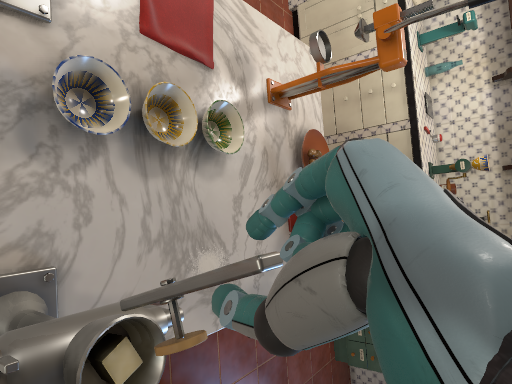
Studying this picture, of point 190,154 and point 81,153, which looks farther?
point 190,154

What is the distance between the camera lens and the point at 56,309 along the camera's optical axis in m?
0.494

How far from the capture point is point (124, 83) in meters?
0.571

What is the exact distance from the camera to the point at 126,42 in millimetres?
641

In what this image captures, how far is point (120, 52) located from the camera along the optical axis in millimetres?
629

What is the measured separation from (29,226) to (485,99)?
2.964 meters

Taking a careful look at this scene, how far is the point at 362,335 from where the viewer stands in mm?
2760

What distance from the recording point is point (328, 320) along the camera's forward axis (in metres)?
0.100

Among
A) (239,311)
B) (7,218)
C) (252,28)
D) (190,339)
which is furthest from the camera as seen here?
(252,28)

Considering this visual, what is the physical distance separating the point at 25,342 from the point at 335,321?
0.297 m

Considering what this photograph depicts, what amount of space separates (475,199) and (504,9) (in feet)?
4.539

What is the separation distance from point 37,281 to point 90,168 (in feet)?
0.619

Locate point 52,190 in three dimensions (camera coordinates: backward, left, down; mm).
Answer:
(-515, 308, -2)

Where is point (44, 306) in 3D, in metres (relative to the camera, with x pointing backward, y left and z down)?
(-0.473, 0.293, 0.159)

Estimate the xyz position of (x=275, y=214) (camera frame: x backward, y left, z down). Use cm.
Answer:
(-19.3, -1.1, 1.3)

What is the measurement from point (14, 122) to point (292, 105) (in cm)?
79.6

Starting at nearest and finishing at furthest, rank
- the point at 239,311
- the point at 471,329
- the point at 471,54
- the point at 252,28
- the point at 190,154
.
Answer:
1. the point at 471,329
2. the point at 239,311
3. the point at 190,154
4. the point at 252,28
5. the point at 471,54

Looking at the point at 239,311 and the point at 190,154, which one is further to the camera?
the point at 190,154

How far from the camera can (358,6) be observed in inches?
97.49

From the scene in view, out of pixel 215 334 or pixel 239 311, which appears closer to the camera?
pixel 239 311

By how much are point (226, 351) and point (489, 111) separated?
2.476 meters

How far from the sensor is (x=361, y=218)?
10.3 cm

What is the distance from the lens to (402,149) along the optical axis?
7.603 ft
